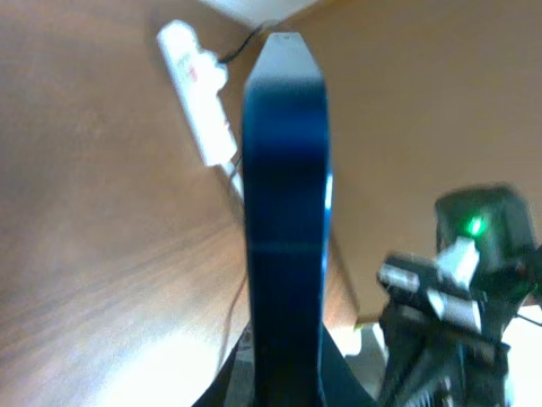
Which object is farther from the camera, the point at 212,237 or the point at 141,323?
the point at 212,237

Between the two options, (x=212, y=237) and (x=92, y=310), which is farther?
(x=212, y=237)

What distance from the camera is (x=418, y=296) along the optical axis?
25.7 cm

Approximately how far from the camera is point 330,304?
32.46 inches

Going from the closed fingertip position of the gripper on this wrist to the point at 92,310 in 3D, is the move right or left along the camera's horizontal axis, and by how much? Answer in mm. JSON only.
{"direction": "left", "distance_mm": 159}

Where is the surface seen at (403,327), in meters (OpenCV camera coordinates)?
(0.106, 0.099, 0.287)

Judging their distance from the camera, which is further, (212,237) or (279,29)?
(279,29)

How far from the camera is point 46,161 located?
33.0cm

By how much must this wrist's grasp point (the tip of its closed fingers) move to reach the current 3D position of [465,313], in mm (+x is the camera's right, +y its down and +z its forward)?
(134, 44, 156)

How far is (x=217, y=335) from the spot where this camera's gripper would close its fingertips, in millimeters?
393

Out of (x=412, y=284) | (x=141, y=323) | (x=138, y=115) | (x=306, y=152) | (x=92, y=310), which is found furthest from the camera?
(x=138, y=115)

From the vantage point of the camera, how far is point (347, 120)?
3.008 ft

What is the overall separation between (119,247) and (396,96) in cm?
72.4

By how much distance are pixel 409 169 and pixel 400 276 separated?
675 millimetres

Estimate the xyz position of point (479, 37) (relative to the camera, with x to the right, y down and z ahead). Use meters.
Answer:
(0.447, -0.355, 0.758)

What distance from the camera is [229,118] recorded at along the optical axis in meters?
0.65

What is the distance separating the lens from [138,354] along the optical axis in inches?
13.91

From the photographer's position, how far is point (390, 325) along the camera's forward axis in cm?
29.5

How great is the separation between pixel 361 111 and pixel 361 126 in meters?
0.04

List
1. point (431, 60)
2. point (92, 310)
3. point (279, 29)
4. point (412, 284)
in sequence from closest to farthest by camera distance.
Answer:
1. point (412, 284)
2. point (92, 310)
3. point (431, 60)
4. point (279, 29)

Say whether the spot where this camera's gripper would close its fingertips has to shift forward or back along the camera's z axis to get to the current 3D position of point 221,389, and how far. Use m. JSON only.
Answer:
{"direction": "back", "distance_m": 0.036}

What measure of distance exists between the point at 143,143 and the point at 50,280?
19.8cm

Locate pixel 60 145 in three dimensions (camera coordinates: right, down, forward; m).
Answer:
(-0.194, -0.054, 0.346)

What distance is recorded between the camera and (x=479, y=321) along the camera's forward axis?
26.1 cm

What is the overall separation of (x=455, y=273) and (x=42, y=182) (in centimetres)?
33.6

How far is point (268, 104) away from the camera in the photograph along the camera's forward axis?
1.94 inches

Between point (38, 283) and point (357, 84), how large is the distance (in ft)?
2.62
